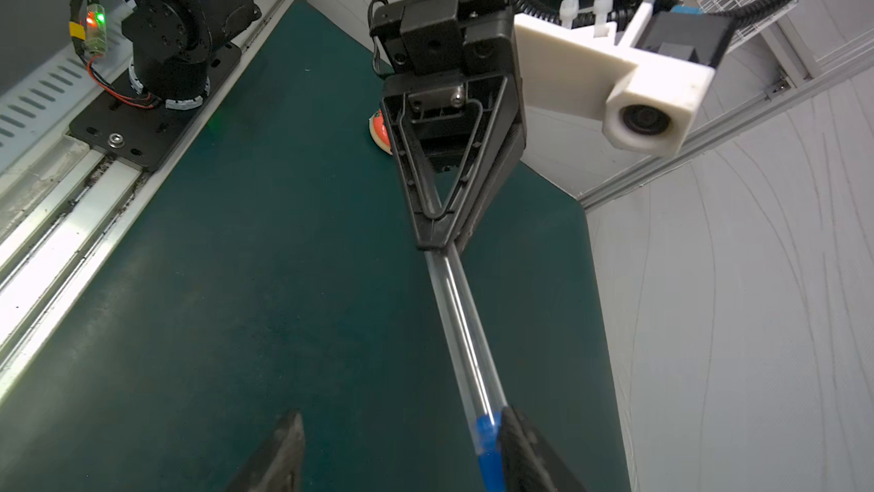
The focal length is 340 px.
Only counting the approach direction, the stopper at (488, 459) is forward of the fingertip plane by 0.8 cm.
To point straight at the stopper at (488, 459), the robot's hand shifts in its camera picture down.
To line up with the stopper at (488, 459), the gripper must shift right.
